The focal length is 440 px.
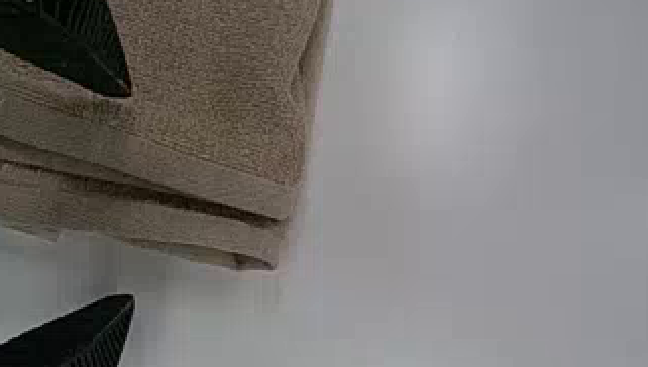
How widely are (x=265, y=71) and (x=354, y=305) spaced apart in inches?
4.93

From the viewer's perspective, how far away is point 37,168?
0.567 feet

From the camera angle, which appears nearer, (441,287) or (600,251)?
(441,287)

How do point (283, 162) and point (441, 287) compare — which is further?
point (441, 287)

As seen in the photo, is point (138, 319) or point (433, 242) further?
point (433, 242)

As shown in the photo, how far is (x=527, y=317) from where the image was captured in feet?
0.91

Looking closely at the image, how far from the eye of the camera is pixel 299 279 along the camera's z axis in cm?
21.7

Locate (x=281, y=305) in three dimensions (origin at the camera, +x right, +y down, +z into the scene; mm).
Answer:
(-21, 59, 210)

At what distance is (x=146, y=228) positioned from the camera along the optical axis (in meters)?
0.18

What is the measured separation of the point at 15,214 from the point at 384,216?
176 millimetres

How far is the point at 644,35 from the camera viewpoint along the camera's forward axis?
0.42 metres

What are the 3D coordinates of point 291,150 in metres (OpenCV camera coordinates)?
(-0.015, -0.015, 0.204)

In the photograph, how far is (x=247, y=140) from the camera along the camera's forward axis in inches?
7.76

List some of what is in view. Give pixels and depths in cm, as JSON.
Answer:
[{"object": "towel", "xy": [208, 146], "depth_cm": 18.8}]

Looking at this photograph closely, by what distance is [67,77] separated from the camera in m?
0.15

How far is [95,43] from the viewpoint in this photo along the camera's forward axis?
0.468 feet

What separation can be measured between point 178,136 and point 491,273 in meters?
0.20

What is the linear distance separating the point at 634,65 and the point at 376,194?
30.6 cm
